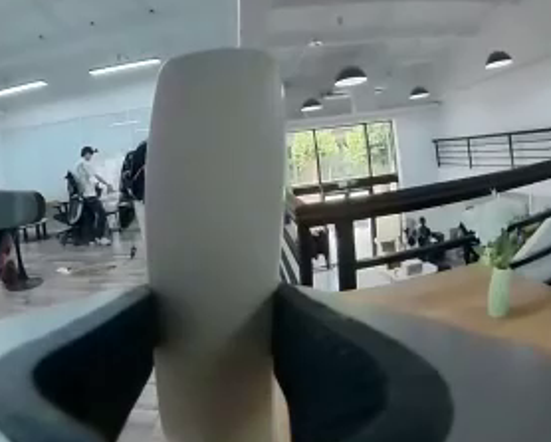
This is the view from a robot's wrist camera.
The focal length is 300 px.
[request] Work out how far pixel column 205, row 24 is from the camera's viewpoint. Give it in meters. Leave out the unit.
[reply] 4.37
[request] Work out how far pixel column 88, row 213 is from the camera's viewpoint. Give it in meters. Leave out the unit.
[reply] 4.83
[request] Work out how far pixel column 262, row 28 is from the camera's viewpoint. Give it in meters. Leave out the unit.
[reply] 1.99
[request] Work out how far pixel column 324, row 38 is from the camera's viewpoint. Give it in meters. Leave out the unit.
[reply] 5.54
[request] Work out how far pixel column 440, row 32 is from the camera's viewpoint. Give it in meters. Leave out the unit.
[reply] 5.67
